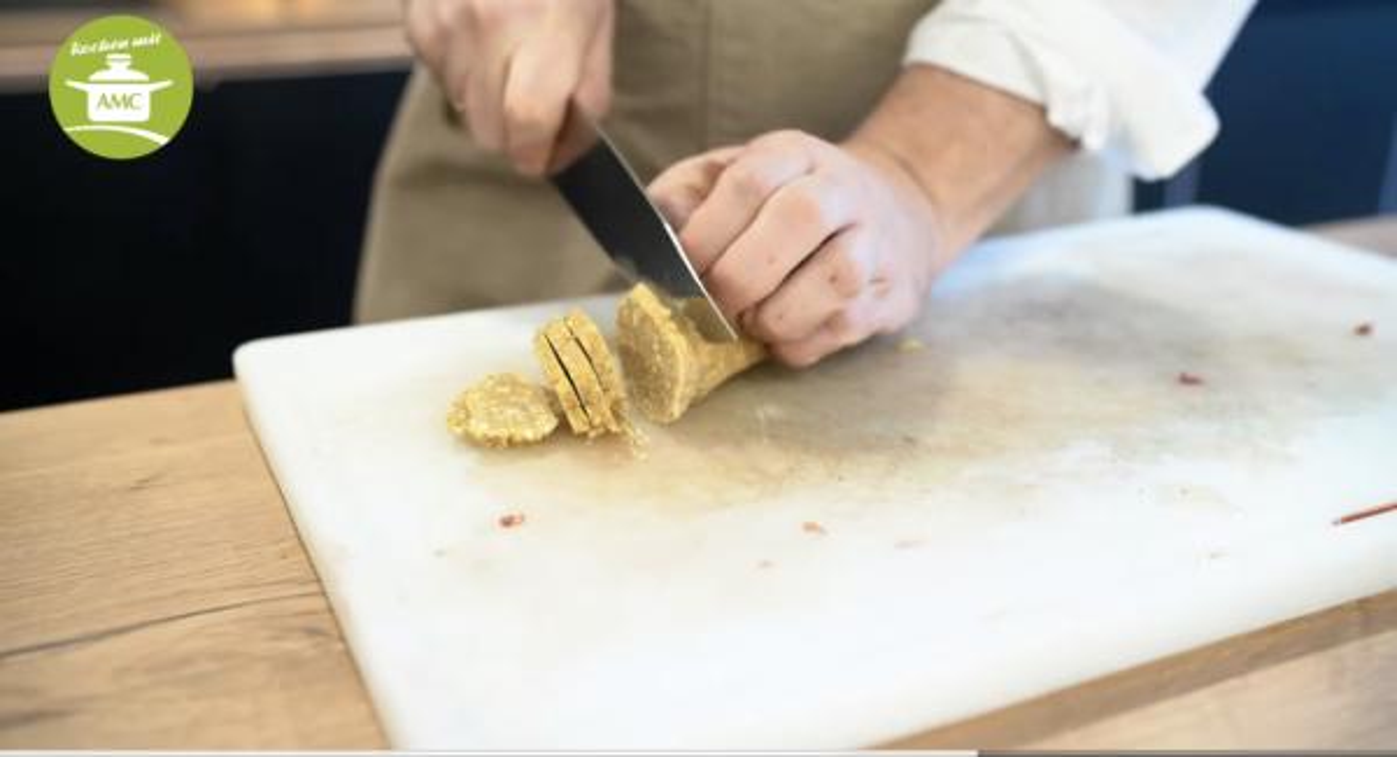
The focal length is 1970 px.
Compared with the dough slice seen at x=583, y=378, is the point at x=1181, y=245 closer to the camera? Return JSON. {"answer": false}
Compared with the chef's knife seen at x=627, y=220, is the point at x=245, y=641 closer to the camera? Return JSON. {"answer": true}
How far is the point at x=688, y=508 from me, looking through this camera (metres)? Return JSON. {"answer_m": 0.938}
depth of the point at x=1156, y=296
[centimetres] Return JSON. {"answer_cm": 120.4}
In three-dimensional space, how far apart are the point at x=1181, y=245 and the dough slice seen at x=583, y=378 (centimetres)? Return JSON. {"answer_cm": 49.1}
